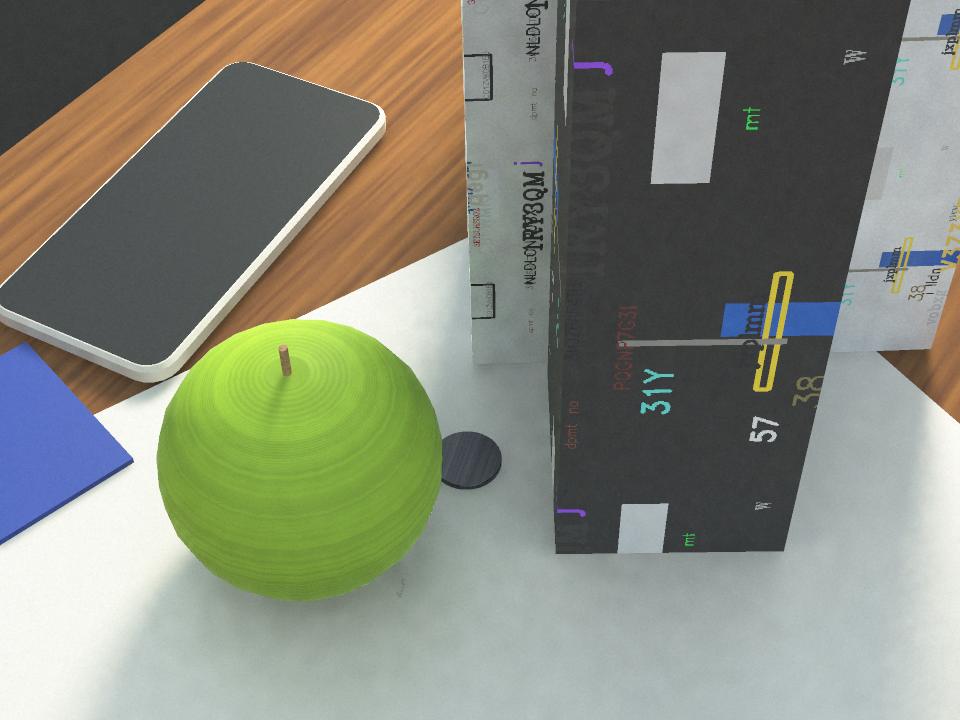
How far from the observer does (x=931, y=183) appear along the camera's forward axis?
0.47 metres

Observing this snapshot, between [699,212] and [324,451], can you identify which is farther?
[324,451]

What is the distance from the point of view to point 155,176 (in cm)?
57.5

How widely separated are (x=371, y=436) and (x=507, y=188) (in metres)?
0.09

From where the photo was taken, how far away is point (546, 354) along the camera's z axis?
1.699 feet

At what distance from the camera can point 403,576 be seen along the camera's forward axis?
465mm

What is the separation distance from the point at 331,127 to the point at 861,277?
0.21 metres

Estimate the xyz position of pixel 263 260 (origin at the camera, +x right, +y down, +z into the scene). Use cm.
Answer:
(-7.7, -3.5, 54.7)

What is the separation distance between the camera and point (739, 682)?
1.442ft

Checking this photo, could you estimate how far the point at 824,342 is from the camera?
398 mm

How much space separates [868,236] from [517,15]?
0.14 m

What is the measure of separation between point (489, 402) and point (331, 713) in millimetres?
123

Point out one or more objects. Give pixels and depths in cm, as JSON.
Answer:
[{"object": "coin", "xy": [469, 460], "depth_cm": 49.2}]

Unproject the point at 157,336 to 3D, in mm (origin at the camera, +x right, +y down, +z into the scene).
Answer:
(-109, -8, 521)

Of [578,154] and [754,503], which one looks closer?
[578,154]

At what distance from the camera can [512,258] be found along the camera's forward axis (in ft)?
1.59

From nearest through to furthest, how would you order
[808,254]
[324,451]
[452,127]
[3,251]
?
[808,254]
[324,451]
[3,251]
[452,127]

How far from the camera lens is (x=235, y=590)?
46.3cm
